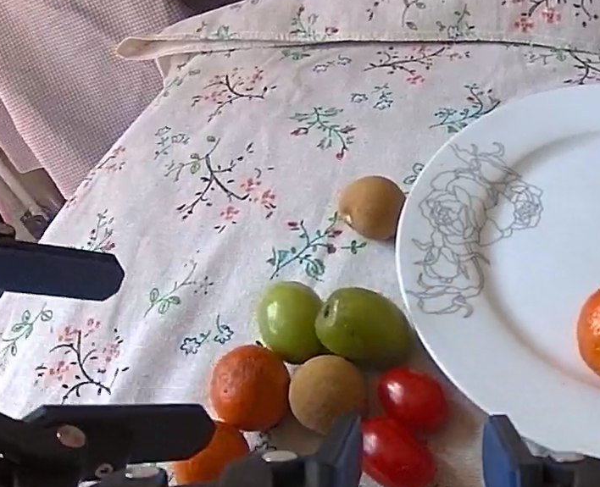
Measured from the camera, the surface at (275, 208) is 31.6 centimetres away.
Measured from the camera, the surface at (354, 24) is 39.7 centimetres away.
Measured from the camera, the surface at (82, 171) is 67.4 centimetres away.
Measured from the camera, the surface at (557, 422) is 18.4 centimetres away.
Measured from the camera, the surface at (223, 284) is 29.1 centimetres away.
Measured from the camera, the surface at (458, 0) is 36.1 centimetres away.
